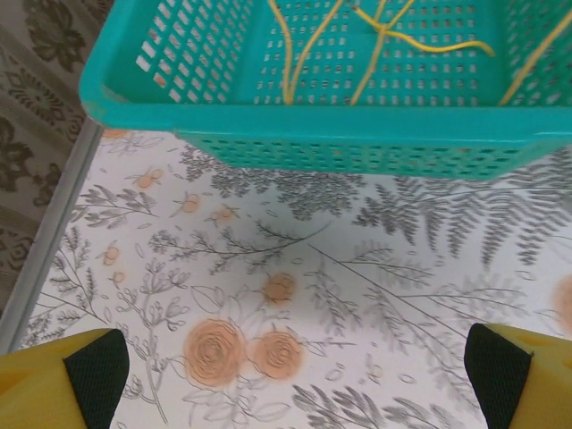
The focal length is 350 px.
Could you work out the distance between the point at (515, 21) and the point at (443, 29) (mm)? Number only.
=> 50
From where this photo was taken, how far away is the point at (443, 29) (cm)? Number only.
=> 27.1
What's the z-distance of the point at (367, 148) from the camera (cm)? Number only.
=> 18.4
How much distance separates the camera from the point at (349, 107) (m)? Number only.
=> 0.136
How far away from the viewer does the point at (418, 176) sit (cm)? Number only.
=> 22.7
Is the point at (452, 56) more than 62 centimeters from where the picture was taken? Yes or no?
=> No.
